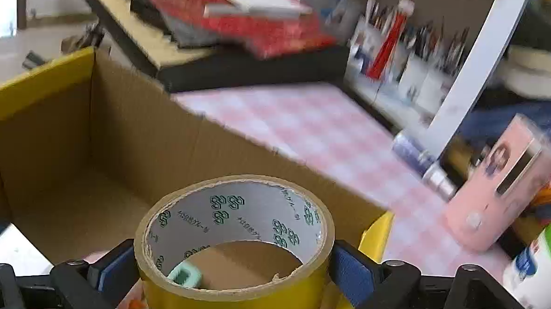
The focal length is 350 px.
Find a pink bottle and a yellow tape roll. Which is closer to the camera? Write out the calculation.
Pink bottle: pixel (522, 162), depth ≈ 28.0 cm
Yellow tape roll: pixel (228, 208), depth ≈ 17.0 cm
Compare the depths: 17.0 < 28.0
Closer to the camera: yellow tape roll
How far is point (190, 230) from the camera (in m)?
0.161
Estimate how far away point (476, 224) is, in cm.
34.0
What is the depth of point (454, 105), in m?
0.412
